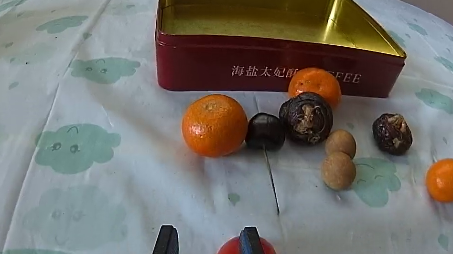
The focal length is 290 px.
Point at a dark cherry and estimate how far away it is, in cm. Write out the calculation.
Position in the image: (265, 131)
Endpoints: (263, 150), (269, 114)
Apparent span = sqrt((269 - 263)**2 + (150 - 114)**2) = 36 px
Actual span ~ 2.5 cm
Distance = focal length * actual span / apparent span = 290 * 2.5 / 36 = 20.1 cm
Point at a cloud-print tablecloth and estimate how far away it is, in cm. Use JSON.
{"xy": [24, 179], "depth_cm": 17.5}
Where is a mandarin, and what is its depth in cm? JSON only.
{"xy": [215, 125], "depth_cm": 17.4}
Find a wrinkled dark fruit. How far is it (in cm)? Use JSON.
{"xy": [306, 117], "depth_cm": 18.8}
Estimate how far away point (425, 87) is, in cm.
28.5
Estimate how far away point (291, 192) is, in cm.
18.3
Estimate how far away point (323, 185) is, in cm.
18.8
